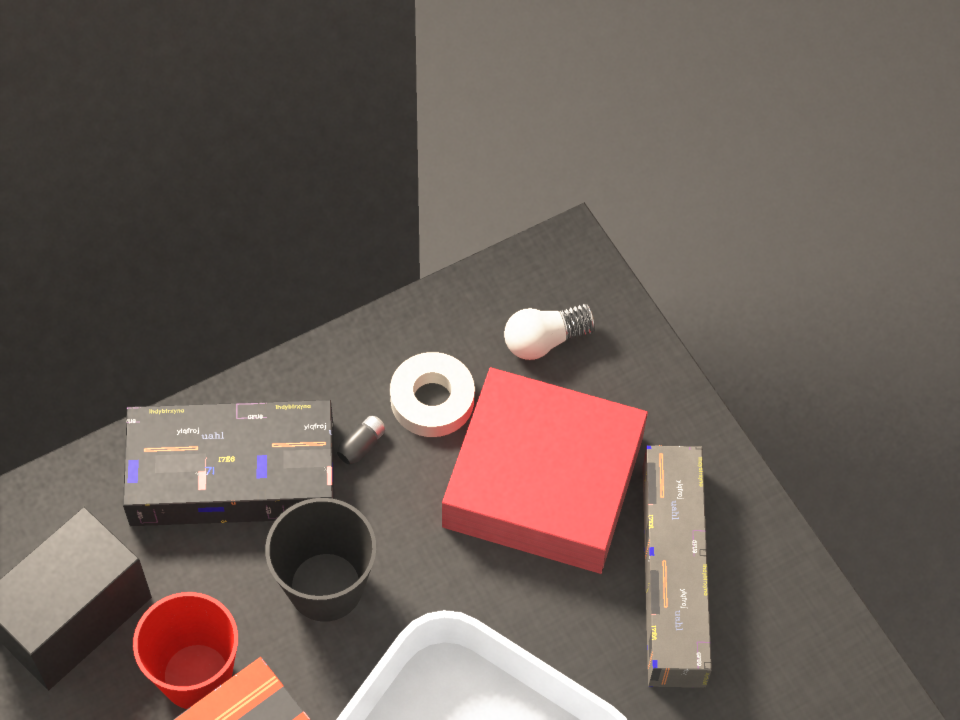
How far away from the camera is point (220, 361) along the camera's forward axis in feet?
7.711

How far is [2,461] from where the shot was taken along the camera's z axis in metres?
2.278

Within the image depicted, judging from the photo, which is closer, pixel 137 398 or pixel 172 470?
pixel 172 470

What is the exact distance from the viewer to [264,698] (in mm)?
1446

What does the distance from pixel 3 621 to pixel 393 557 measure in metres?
0.308

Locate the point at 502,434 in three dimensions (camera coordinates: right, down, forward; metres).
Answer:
(0.018, 0.060, 1.589)

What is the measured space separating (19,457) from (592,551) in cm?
96.5

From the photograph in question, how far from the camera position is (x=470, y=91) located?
2.765 meters

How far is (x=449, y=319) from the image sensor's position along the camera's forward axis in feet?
5.559

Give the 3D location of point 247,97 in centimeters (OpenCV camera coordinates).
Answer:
(-23.0, -25.9, 196.2)

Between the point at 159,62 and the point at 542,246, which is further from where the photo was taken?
the point at 159,62

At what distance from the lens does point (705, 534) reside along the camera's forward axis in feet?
5.109

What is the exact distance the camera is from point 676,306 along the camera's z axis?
8.534 feet

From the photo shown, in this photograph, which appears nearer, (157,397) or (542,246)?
(542,246)

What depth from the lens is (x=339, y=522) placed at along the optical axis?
1.544 meters

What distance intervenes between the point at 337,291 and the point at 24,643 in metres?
0.957

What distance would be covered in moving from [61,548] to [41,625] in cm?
6.3
